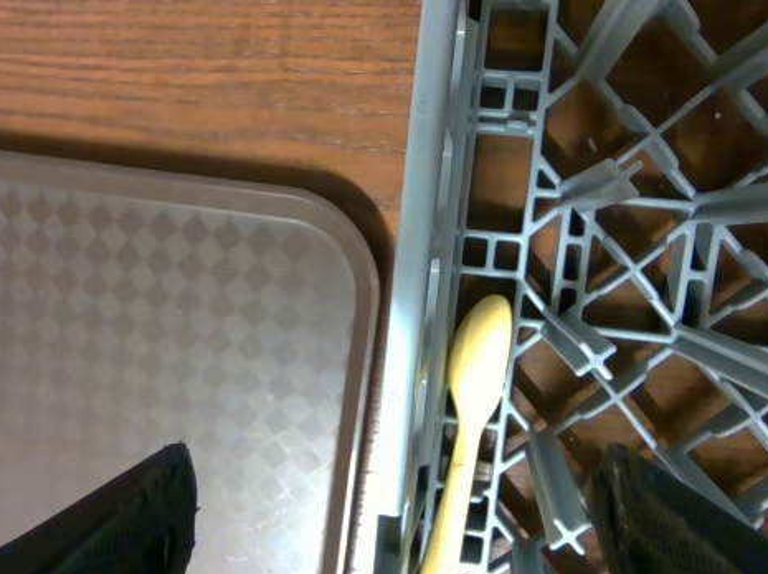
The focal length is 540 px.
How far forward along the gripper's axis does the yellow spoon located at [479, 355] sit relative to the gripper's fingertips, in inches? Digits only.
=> 4.5
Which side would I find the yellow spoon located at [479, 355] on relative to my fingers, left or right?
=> right
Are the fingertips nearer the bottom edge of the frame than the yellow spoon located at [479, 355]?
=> yes
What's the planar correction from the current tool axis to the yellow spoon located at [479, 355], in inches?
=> 1.4 right / 1.6 down
